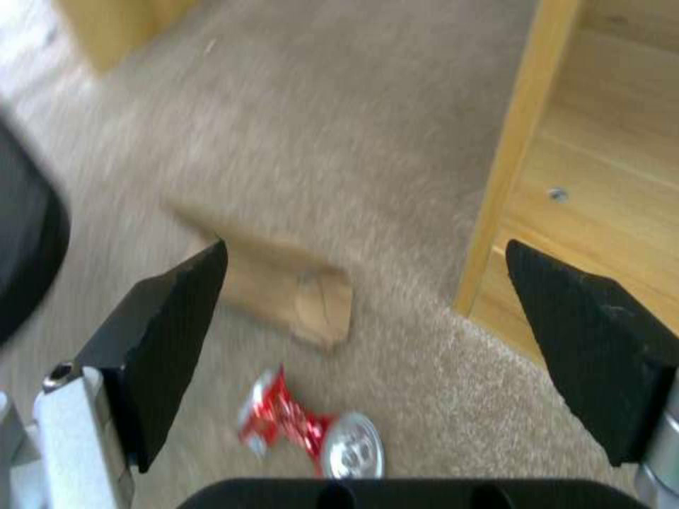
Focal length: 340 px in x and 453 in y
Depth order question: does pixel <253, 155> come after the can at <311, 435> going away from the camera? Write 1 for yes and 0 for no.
1
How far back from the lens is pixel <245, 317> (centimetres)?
35.0 cm.
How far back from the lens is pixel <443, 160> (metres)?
0.426 m.
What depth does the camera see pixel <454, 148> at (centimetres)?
43.3 cm.
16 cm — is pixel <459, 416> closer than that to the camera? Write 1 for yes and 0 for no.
0
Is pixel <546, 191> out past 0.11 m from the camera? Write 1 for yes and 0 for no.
1
